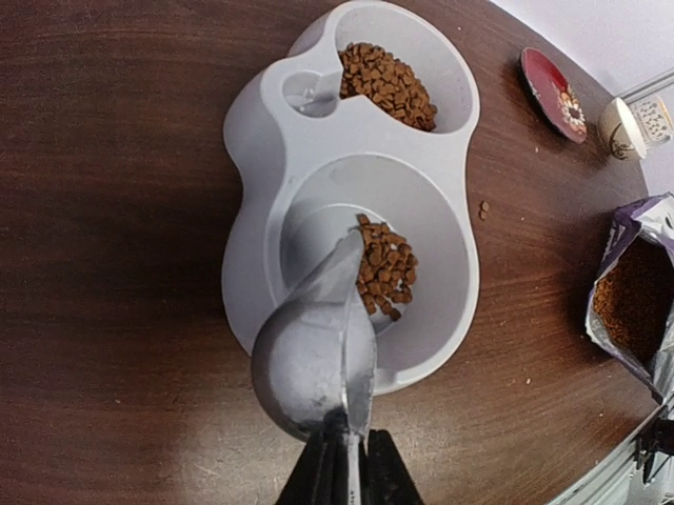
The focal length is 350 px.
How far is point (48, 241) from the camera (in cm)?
15.5
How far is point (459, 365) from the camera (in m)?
0.262
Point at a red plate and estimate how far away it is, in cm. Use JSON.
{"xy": [553, 95], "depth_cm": 42.3}
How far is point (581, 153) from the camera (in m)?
0.441
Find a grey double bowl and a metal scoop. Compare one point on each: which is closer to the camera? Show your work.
Grey double bowl: at (258, 138), depth ≈ 18.7 cm
Metal scoop: at (314, 363), depth ≈ 9.5 cm
Comparison: 9.5 < 18.7
Answer: metal scoop
